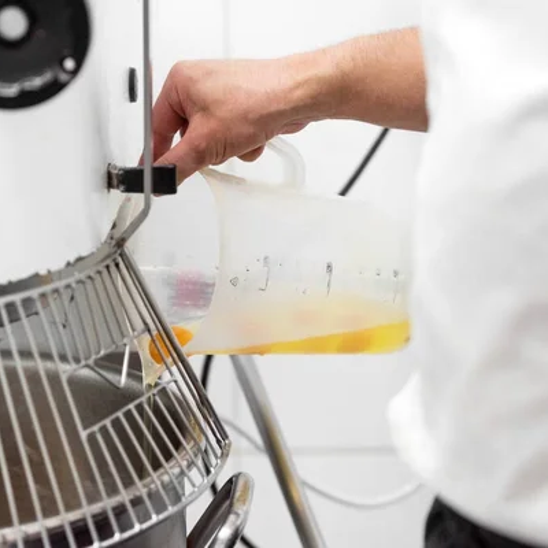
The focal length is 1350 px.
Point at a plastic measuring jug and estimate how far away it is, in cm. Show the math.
Pixel: (287, 273)
Edge pixels: (147, 276), (407, 267)
Size in the image = √((407 - 147)² + (276 - 267)²) = 260 px
Physical size ≈ 21.2 cm
Distance from the camera = focal length × physical size / size in the image = 1350 × 21.2 / 260 = 110.1 cm
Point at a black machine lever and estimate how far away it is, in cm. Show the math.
Pixel: (137, 180)
Edge pixels: (107, 177), (176, 181)
Size in the image = √((176 - 107)² + (181 - 177)²) = 69 px
Physical size ≈ 4.4 cm
Distance from the camera = focal length × physical size / size in the image = 1350 × 4.4 / 69 = 86.1 cm
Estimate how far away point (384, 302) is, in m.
1.12
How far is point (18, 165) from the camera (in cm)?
79.6
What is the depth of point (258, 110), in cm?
103.4
